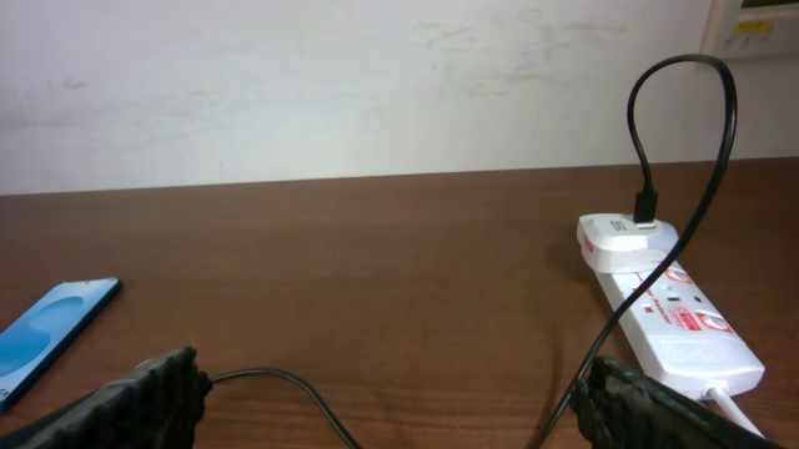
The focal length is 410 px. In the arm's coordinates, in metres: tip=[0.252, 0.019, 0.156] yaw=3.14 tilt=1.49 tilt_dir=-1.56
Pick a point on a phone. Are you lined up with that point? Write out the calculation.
Phone: pixel (38, 337)
Where the gripper would land, going straight down: below the image
Gap right in the image ≈ -0.340 m
Gap up in the image ≈ 0.195 m
Image right, in the arm's axes = (cos(yaw), sin(yaw)) = (cos(3.14), sin(3.14)) = (-1.000, 0.002)
Image up, in the arm's axes = (-sin(yaw), cos(yaw)) = (-0.002, -1.000)
Move = gap right * image right + gap up * image up = -0.340 * (-1.000, 0.002) + 0.195 * (-0.002, -1.000) = (0.340, -0.196) m
Target = tip + move = (0.252, 0.019) + (0.340, -0.196) = (0.592, -0.177) m
Length of the move = sqrt(0.340^2 + (-0.196)^2) = 0.392 m
Lined up (within 0.02 m)? 0.392 >= 0.02, so no
